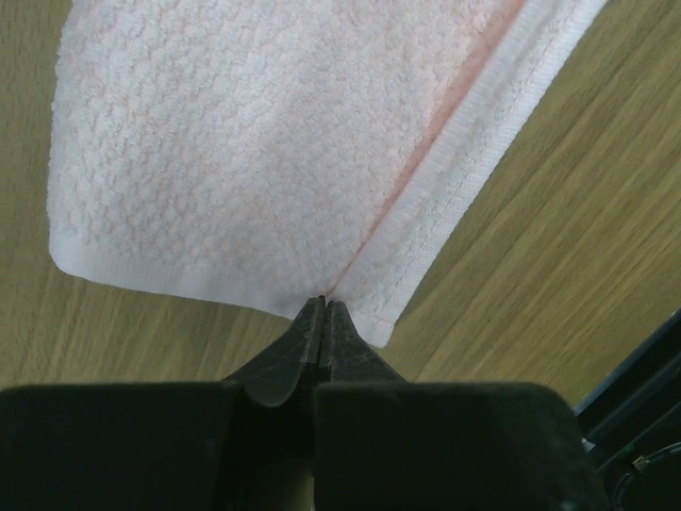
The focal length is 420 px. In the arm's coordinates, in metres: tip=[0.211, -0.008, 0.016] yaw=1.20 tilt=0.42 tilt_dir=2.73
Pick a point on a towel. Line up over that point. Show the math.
Towel: at (266, 154)
Going straight down, the gripper lands at: (327, 298)
Error right in the picture: about -0.017 m
Error up in the picture: about 0.053 m
Picture right, in the arm's axes = (cos(yaw), sin(yaw)) = (cos(1.20), sin(1.20)) = (0.362, 0.932)
Picture up, in the arm's axes = (-sin(yaw), cos(yaw)) = (-0.932, 0.362)
Move = error right * picture right + error up * picture up = -0.017 * (0.362, 0.932) + 0.053 * (-0.932, 0.362) = (-0.056, 0.003) m
Target = tip + move = (0.211, -0.008) + (-0.056, 0.003) = (0.155, -0.005) m
Distance to move = sqrt((-0.056)^2 + 0.003^2) = 0.056 m
Lined up before the move (within 0.02 m)? 0.056 >= 0.02, so no
